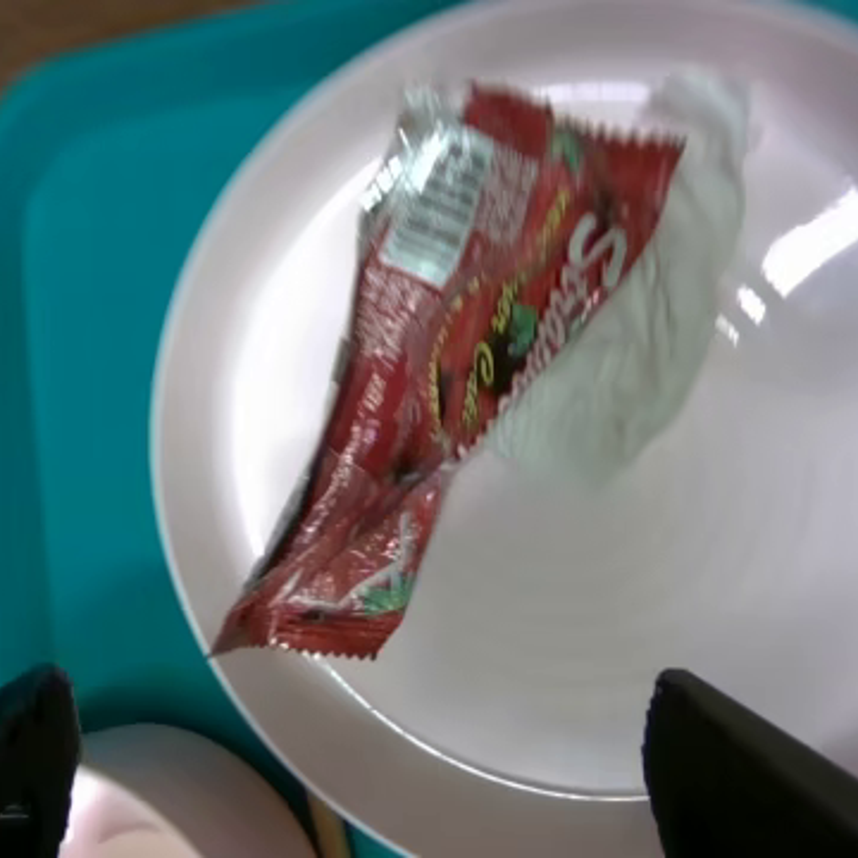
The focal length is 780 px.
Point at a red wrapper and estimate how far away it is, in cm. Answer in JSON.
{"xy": [520, 199], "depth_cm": 14.8}
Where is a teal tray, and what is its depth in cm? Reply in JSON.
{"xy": [113, 141], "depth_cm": 21.3}
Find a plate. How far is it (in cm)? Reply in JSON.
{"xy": [844, 551], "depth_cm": 15.0}
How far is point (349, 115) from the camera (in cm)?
16.7
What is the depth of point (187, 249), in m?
0.208
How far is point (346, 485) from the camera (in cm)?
17.6
